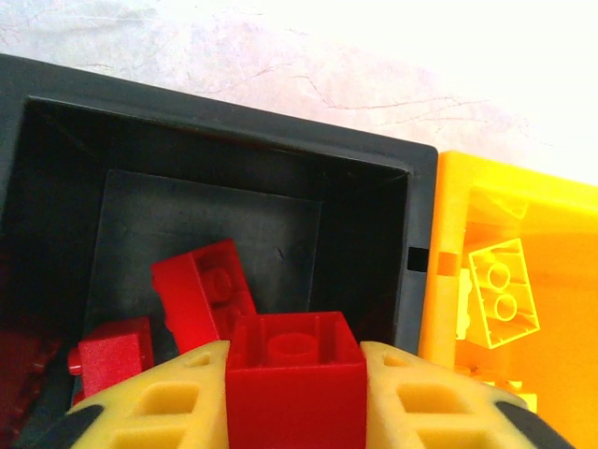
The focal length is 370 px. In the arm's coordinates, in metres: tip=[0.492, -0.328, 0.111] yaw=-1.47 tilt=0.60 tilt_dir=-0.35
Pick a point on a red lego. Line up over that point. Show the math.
Red lego: at (295, 365)
Spot straight below the gripper: (253, 323)
Gap right in the image ≈ -0.008 m, ignoring height (the point only appears right of the landing spot because of the viewpoint)
Gap up in the image ≈ 0.008 m, ignoring height (the point only appears below the landing spot because of the viewpoint)
Image right, in the arm's axes = (cos(yaw), sin(yaw)) = (cos(-1.47), sin(-1.47)) = (0.101, -0.995)
Image up, in the arm's axes = (-sin(yaw), cos(yaw)) = (0.995, 0.101)
Move = gap right × image right + gap up × image up = -0.008 × (0.101, -0.995) + 0.008 × (0.995, 0.101) = (0.007, 0.009) m
Target = tip + move = (0.492, -0.328) + (0.007, 0.009) = (0.499, -0.319) m
Length of the move = √(0.007² + 0.009²) = 0.011 m
Already lined up (within 0.02 m)? 0.011 < 0.02, so yes
